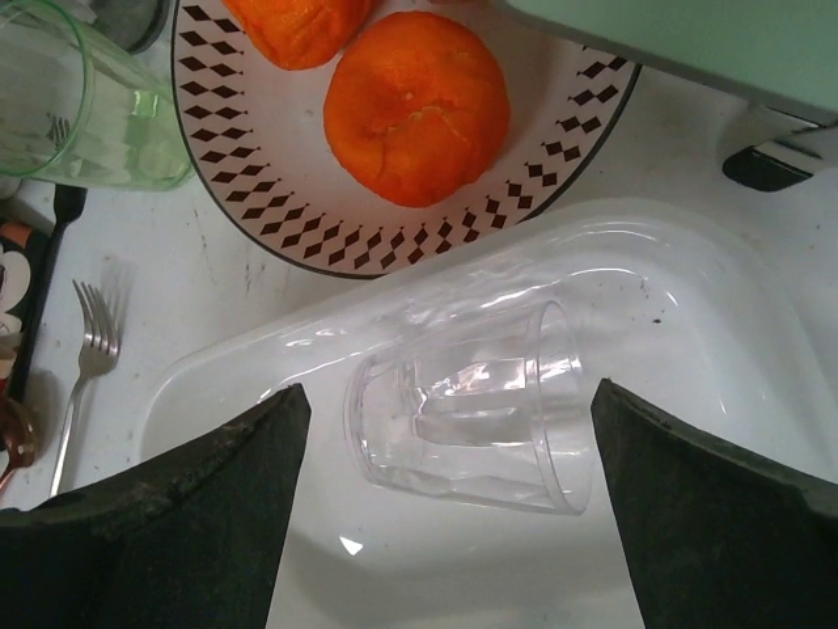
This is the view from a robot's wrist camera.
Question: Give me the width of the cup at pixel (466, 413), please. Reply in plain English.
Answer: For the cup at pixel (466, 413), the width is 109mm.

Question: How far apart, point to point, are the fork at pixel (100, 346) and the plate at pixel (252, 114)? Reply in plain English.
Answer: The distance from the fork at pixel (100, 346) to the plate at pixel (252, 114) is 165mm.

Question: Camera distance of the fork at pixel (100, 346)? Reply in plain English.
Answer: The distance from the camera to the fork at pixel (100, 346) is 298mm.

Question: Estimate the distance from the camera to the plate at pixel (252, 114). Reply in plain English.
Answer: The camera depth at the plate at pixel (252, 114) is 245mm.

